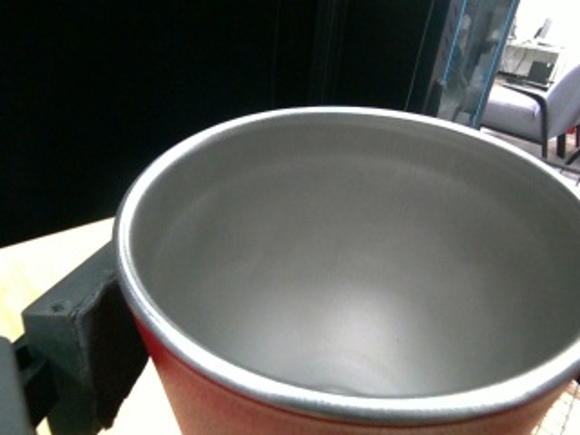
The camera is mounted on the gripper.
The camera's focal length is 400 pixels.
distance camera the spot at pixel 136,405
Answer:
Depth: 0.9 feet.
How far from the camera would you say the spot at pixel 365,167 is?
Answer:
Around 0.4 feet.
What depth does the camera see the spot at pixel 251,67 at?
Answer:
4.2 feet or so.
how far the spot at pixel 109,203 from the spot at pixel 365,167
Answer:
That's roughly 3.7 feet.
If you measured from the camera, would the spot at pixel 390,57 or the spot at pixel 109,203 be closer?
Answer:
the spot at pixel 109,203
